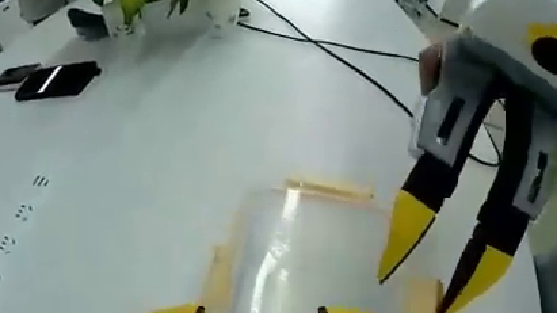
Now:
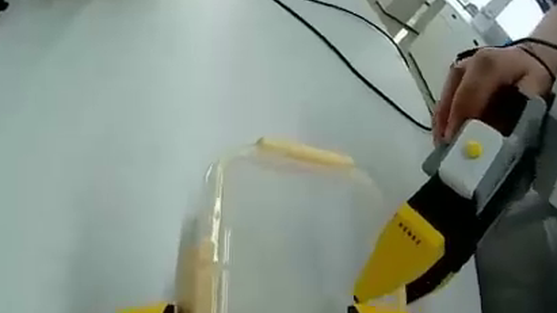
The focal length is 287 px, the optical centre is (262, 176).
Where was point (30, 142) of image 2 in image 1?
[119, 175]
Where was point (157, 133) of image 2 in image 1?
[221, 173]
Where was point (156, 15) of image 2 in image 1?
[226, 79]
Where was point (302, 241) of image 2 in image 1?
[337, 265]
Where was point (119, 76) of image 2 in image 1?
[194, 129]
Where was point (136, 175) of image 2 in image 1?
[199, 203]
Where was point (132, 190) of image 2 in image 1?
[195, 214]
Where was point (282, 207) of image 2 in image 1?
[322, 235]
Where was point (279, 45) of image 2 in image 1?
[335, 97]
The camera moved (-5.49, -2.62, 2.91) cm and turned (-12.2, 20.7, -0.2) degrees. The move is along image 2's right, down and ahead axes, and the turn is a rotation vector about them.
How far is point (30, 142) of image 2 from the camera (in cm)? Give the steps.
In image 1: (119, 175)
Lens distortion: too large to triangulate
Depth ≈ 16.6 cm
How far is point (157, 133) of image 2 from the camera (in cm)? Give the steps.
In image 1: (221, 173)
Lens distortion: too large to triangulate
Depth ≈ 21.3 cm
